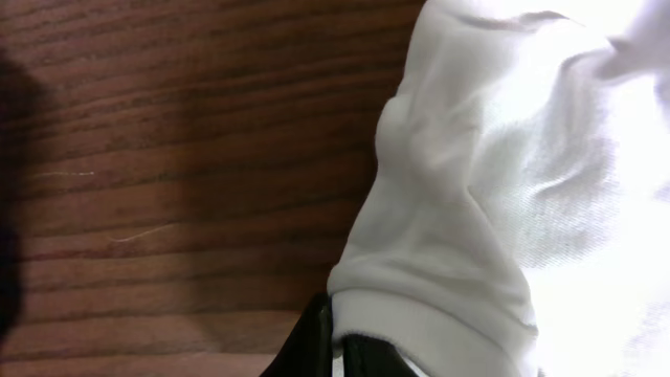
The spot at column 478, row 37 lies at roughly 8.1 cm from the camera.
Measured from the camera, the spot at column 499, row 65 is 8.1 cm away.
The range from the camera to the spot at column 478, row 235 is 8.5 cm.
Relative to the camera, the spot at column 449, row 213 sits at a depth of 8.5 cm.
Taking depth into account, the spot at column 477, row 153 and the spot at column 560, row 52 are 3.1 cm apart.
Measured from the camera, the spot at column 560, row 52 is 8.1 cm away.
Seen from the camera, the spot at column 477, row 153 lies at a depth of 8.4 cm.
